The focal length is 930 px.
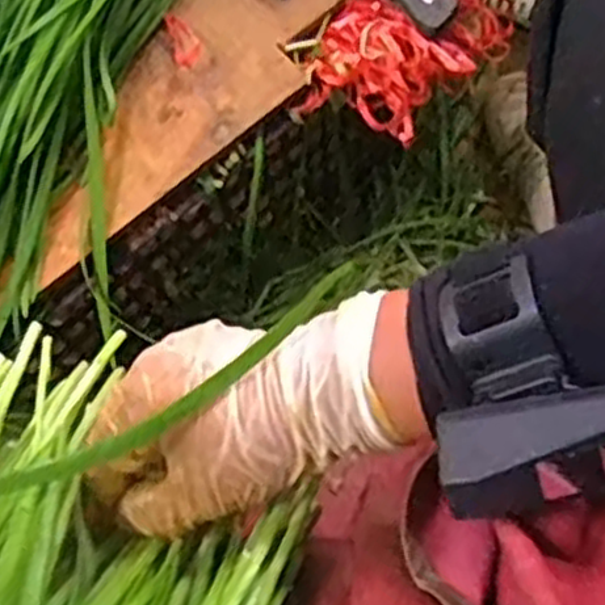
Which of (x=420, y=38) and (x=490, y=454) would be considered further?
(x=420, y=38)

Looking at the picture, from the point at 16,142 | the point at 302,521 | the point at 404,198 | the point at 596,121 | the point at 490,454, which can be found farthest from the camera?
the point at 404,198

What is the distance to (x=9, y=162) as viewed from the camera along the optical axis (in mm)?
575

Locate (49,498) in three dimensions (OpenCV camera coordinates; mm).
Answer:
(-102, 79, 378)

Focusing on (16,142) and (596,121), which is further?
(16,142)

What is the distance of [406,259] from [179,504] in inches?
17.22

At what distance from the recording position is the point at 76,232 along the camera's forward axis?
59.0 centimetres

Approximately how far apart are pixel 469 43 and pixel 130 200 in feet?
0.833

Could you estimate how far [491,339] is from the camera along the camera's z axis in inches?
13.00

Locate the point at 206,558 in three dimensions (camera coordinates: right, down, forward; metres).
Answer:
(-0.042, 0.113, 0.415)

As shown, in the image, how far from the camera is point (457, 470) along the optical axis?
12.14 inches

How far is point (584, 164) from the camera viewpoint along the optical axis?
0.518m

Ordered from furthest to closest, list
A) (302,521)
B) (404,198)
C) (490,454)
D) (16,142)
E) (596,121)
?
(404,198), (16,142), (596,121), (302,521), (490,454)

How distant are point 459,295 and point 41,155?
1.120 ft

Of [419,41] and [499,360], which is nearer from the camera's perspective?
[499,360]

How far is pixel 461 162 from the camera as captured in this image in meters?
0.903

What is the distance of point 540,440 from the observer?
303 millimetres

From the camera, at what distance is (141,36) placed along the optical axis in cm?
61.5

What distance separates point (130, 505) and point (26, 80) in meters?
0.300

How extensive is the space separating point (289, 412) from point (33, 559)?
0.113 metres

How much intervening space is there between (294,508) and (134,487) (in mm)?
70

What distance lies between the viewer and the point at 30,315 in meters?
0.592

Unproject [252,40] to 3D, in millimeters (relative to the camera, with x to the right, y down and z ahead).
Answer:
(-34, -179, 624)
